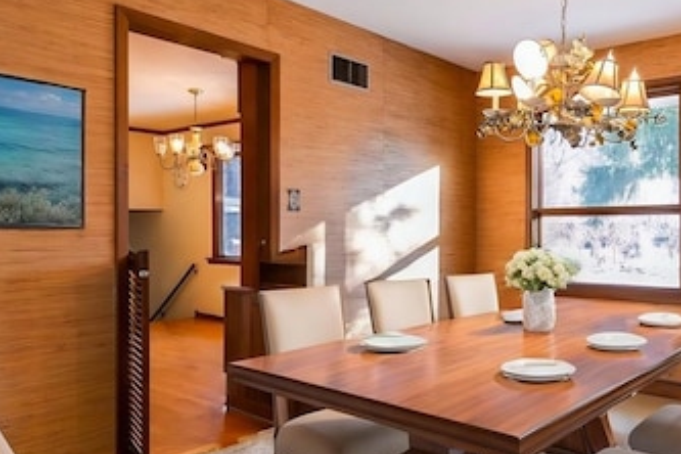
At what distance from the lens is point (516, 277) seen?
105 inches

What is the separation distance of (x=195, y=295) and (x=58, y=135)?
568cm

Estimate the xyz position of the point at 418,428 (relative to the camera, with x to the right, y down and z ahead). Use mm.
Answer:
(211, 529, 1562)

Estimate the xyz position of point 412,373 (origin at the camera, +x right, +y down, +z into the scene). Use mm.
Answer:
(249, 490, 1997)

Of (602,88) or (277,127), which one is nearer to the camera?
(602,88)

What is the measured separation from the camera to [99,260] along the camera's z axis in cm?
333

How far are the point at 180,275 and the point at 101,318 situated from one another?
5.53 meters

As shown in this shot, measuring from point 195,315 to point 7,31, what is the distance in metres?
6.02

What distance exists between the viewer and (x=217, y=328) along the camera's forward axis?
310 inches

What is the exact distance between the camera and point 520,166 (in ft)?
17.2

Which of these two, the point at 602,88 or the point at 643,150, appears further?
the point at 643,150

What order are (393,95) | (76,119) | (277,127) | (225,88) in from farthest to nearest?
1. (225,88)
2. (393,95)
3. (277,127)
4. (76,119)

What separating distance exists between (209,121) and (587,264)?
5.28 m

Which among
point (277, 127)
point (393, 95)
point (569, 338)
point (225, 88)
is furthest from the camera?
point (225, 88)

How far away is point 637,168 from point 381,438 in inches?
134

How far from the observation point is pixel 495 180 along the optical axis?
5433mm

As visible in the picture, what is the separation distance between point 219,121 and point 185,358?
321 centimetres

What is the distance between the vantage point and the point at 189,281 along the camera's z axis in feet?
28.6

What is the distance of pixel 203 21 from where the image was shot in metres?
3.69

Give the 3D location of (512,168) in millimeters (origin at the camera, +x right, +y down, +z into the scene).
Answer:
(1588, -537, 5306)

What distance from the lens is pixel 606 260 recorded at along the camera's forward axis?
4732mm

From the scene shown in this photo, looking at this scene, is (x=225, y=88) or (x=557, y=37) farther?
(x=225, y=88)

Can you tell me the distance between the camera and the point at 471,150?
5.54 meters
